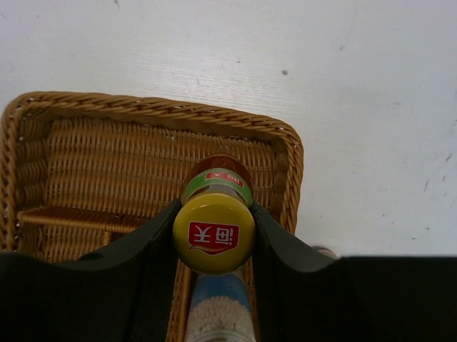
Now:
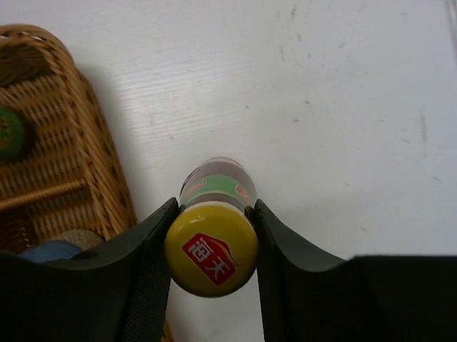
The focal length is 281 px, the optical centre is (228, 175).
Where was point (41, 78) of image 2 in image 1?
[253, 141]
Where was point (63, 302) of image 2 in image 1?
on the gripper
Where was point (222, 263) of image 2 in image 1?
moved
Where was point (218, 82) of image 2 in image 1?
[371, 189]
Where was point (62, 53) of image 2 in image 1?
[300, 151]
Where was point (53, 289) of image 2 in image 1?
on the gripper
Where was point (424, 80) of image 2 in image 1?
out of view
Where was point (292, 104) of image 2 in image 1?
[416, 226]
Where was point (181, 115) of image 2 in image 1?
[334, 203]
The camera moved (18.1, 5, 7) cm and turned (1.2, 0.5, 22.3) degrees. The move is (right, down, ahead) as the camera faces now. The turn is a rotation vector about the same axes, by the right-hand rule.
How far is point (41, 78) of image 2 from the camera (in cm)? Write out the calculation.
In image 1: (253, 141)
Lens distortion: small
With the camera's turn undone = (253, 141) rotated by (-1.2, -0.5, -22.3) degrees = (237, 140)
Shift in x = 237 - 41 = 196 px
Pixels from centre = 237 - 228 = 9 px
Depth = (focal length × move right - pixels from centre × move ahead) / shift = (281 × 18.1 - 9 × 7) / 196 = (5086.1 - 63) / 196 = 5023.1 / 196 = 25.6 cm
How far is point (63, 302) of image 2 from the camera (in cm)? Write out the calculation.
In image 1: it moves with the camera, so can't triangulate
Depth by eye ≈ 5.2 cm
